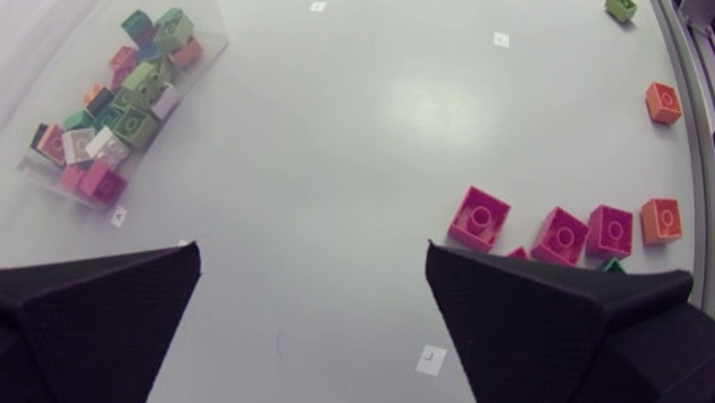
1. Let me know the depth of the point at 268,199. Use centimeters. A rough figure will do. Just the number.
27
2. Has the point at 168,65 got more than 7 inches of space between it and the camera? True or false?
true
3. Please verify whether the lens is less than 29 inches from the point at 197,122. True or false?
true
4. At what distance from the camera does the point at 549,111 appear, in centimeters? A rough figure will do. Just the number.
27
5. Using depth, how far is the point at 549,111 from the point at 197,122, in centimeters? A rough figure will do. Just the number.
32
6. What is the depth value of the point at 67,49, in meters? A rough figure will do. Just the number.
0.17
